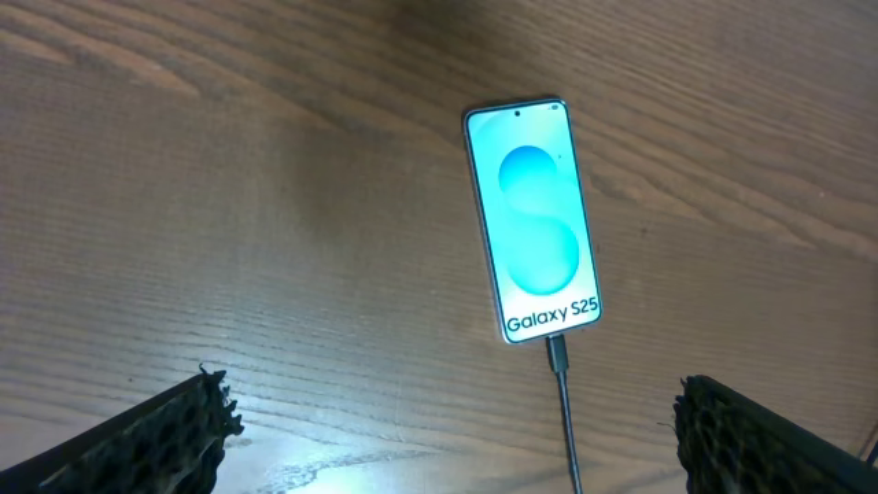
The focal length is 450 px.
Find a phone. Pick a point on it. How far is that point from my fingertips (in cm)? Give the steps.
Where the fingertips would meet: pixel (438, 405), depth ≈ 9.5 cm
Phone: pixel (519, 132), depth ≈ 27.4 cm
Forward = object depth − fingertip depth = 27.4 − 9.5 = 17.9 cm
Right of the fingertips ≈ 4.8 cm
Down from the fingertips ≈ -10.4 cm
Straight-line distance = √(forward² + right² + down²) = √(17.9² + 4.8² + (-10.4)²) = 21.3 cm
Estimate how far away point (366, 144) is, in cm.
25.9
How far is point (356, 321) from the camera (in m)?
0.260
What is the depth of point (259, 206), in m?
0.246
